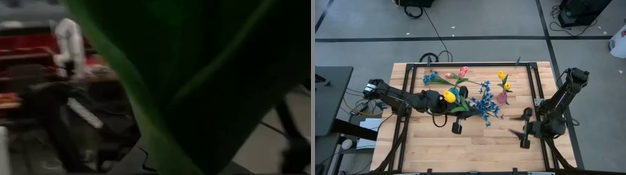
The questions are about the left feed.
Of the surface at x=185, y=71 and the surface at x=7, y=96, the more distant from the viewpoint is the surface at x=7, y=96.
The camera sees the surface at x=49, y=167 at a depth of two hundred forty-two centimetres.
The additional distance from the camera to the surface at x=19, y=147, beyond the surface at x=127, y=164, is two hundred eighty centimetres.
The distance from the camera to the surface at x=21, y=59 is three hundred fifteen centimetres.
Judging by eye, the surface at x=42, y=42 is three hundred nineteen centimetres from the camera.
